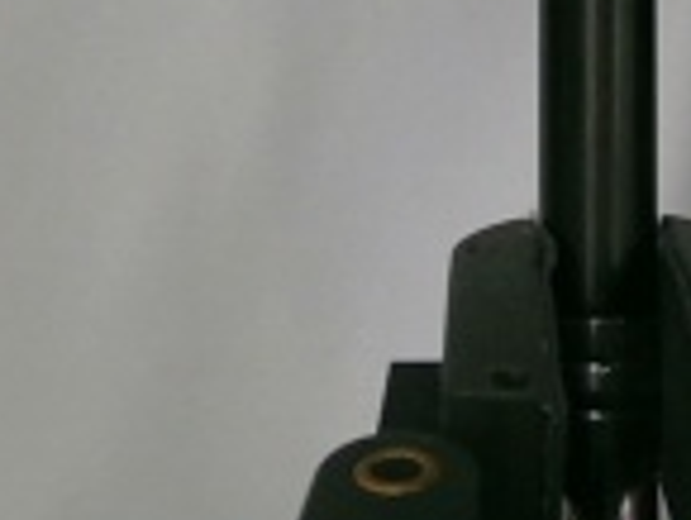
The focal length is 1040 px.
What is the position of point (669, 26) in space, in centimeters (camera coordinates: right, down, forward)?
(6.9, -5.0, 21.1)

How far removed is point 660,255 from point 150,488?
0.139 meters

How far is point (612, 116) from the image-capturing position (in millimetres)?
86

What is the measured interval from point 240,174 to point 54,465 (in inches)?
2.65

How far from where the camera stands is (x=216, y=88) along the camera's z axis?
0.744ft

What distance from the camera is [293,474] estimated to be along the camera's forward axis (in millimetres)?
199

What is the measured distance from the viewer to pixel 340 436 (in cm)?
19.9

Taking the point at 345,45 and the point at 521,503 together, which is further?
the point at 345,45

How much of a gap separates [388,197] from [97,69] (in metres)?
0.072

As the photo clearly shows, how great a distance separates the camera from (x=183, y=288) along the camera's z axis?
8.45 inches

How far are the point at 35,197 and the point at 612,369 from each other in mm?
166

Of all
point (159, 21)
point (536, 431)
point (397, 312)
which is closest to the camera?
point (536, 431)

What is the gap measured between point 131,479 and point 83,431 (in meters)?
0.014

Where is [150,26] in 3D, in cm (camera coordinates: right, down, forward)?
(-4.2, -5.1, 23.4)

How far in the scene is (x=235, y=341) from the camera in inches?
8.24

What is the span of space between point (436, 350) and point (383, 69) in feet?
0.204

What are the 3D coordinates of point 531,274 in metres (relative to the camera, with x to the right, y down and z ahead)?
(0.016, 0.001, 0.086)

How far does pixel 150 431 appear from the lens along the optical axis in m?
0.207

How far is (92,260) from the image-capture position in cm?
22.0

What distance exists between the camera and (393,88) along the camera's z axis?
21.9 cm

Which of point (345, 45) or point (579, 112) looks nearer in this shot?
point (579, 112)

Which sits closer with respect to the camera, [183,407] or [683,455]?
[683,455]

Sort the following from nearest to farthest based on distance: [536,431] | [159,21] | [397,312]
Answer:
[536,431] < [397,312] < [159,21]
